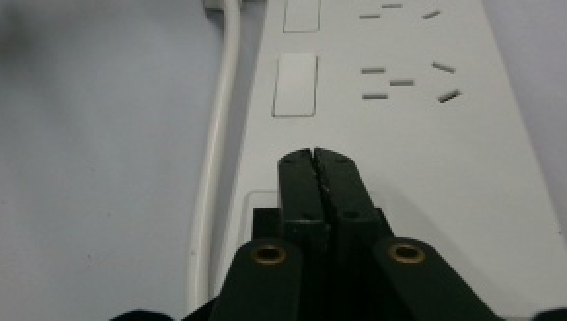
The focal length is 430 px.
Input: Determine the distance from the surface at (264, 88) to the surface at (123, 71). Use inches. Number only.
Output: 3.5
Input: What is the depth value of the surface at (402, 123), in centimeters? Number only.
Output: 13.1
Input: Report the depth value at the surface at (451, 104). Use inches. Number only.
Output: 5.3
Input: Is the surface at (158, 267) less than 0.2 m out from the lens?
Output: Yep.
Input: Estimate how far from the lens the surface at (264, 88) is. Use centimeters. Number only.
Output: 14.8
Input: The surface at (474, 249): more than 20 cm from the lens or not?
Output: Nope.
